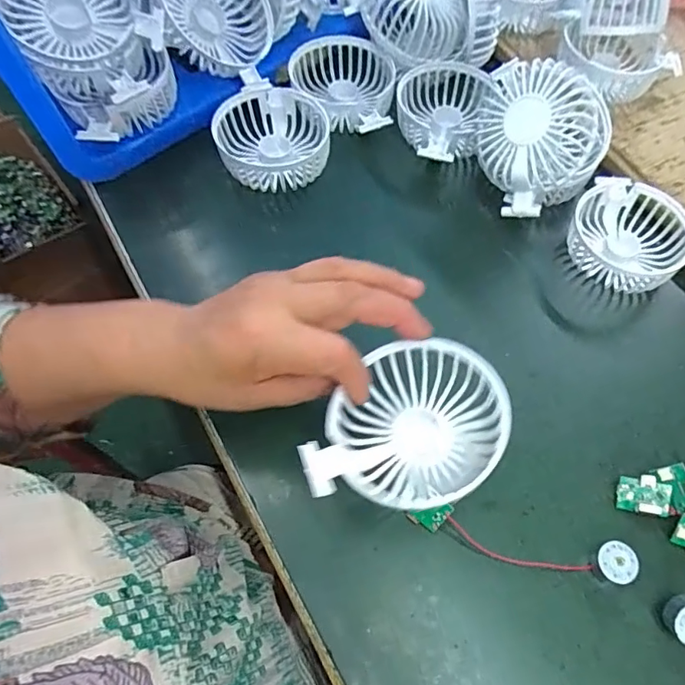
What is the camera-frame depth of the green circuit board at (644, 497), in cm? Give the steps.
Opposite edges: (614, 497), (671, 497)
True span across the view ≈ 3.5 cm
Span in the image = 671 − 614 = 57 px
Focal length ≈ 500 px
Distance = focal length × true span ÷ span in the image = 500 × 3.5 ÷ 57 = 30.7 cm
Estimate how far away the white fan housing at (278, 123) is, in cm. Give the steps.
Opposite edges: (215, 111), (325, 167)
True span across the view ≈ 10.2 cm
Span in the image = √((325 − 215)² + (167 − 111)²) = 123 px
Distance = focal length × true span ÷ span in the image = 500 × 10.2 ÷ 123 = 41.5 cm
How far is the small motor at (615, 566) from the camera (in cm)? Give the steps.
Opposite edges: (618, 540), (618, 586)
True span across the view ≈ 2.7 cm
Span in the image = 586 − 540 = 46 px
Distance = focal length × true span ÷ span in the image = 500 × 2.7 ÷ 46 = 29.3 cm
